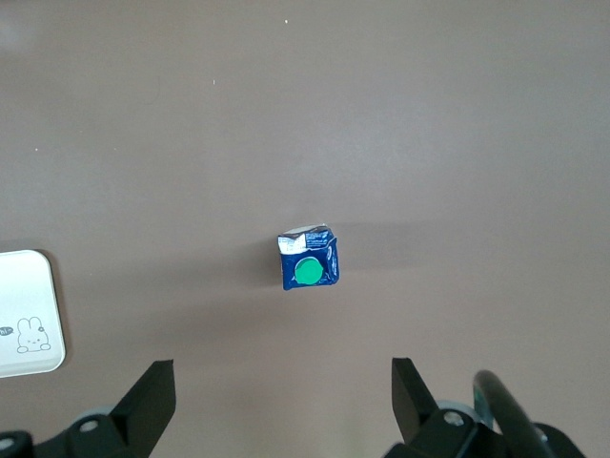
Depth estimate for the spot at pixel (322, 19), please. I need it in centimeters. 60.9 cm.
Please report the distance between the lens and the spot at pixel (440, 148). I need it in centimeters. Around 63.0 cm.
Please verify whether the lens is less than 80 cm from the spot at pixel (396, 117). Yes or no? yes
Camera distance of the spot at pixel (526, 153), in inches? The camera is 24.9 in from the spot at pixel (526, 153).
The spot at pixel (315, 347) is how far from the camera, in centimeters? I'd say 66.2 cm.
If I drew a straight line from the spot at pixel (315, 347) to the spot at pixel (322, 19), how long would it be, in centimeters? Best guess: 56.4 cm.
